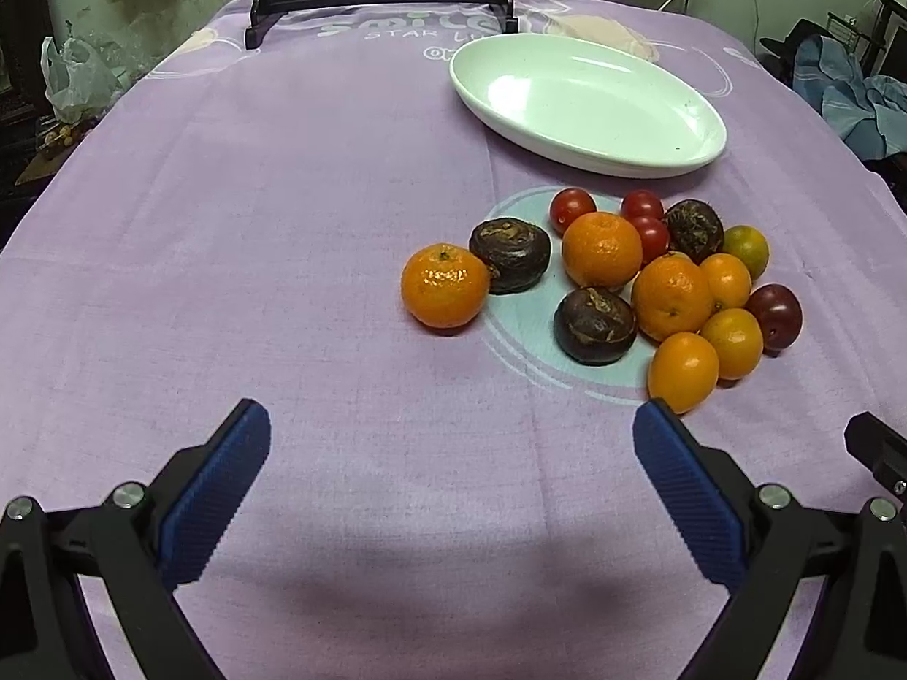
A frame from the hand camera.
Prompt: Please work out how wide the large orange mandarin @ (443, 280) is. Give it in mm.
Response: About 42 mm across.

Prompt: The white oval plate vs the purple cloth, which is nearer the lens?
Response: The purple cloth is nearer.

Prompt: What distance separates the large orange mandarin @ (443, 280) from the camera? Give it in mm.
Response: Approximately 208 mm.

